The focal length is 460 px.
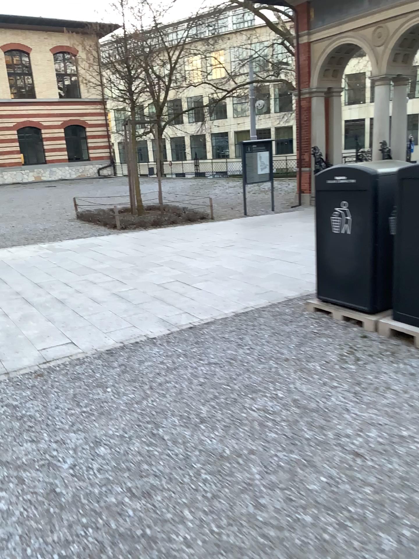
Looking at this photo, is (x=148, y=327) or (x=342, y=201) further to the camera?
(x=148, y=327)

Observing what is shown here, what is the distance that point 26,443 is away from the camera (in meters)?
2.60

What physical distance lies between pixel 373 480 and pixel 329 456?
0.24 m

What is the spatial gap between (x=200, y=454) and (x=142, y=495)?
401 millimetres

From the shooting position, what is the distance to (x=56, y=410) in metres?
2.93

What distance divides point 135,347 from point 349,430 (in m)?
1.96

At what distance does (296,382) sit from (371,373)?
540mm

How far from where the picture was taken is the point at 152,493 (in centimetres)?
216

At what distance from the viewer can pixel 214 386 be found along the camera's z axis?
3145mm

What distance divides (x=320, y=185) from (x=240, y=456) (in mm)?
2604

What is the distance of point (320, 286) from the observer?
4.49 m

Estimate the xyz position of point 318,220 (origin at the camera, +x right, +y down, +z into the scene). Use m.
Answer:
(1.03, -0.49, 4.31)

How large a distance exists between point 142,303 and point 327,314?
1.94 metres

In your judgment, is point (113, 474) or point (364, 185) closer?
point (113, 474)

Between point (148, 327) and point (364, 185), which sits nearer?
point (364, 185)

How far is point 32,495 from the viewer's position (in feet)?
7.15

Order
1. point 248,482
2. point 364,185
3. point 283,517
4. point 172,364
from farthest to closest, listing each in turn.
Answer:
point 364,185, point 172,364, point 248,482, point 283,517

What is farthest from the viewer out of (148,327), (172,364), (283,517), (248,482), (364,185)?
(148,327)

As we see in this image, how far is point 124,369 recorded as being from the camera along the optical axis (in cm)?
350

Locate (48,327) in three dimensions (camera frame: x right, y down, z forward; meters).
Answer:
(-1.53, 0.52, 4.41)

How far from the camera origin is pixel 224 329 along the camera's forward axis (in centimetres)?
420

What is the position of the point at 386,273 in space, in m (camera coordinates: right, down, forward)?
(1.54, 0.00, 4.00)

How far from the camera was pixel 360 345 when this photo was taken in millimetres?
3686
